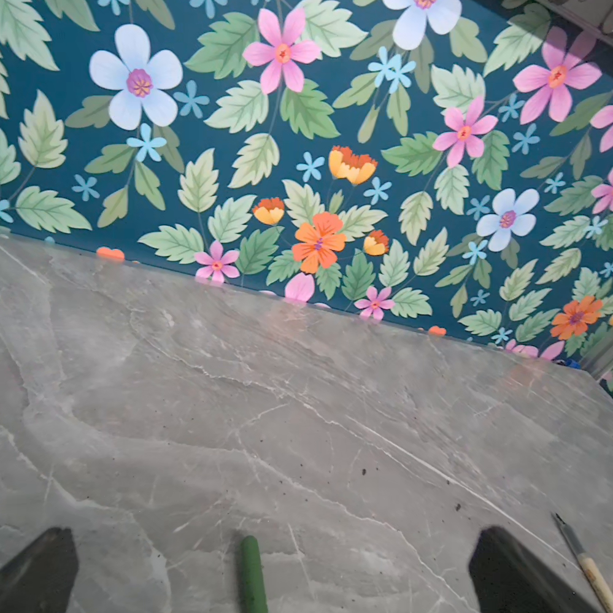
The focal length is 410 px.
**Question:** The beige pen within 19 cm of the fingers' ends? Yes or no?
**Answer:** No

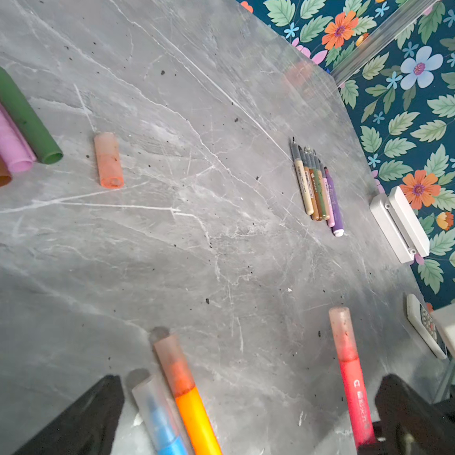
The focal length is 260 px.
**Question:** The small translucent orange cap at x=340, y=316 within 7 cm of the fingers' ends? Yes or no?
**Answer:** No

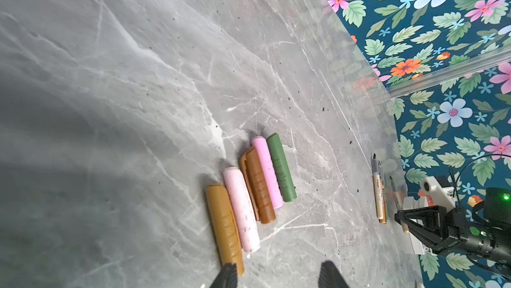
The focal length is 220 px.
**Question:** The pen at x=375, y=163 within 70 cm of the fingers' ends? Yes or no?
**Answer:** Yes

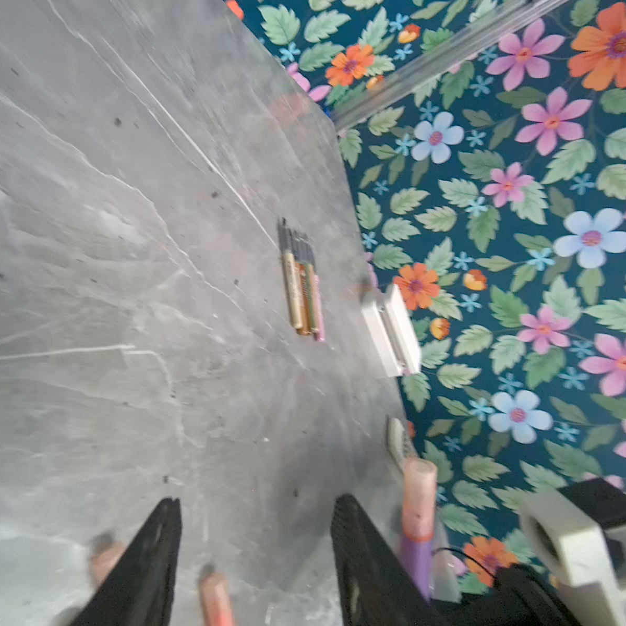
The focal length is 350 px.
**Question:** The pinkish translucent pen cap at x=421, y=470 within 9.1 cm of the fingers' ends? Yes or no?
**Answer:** No

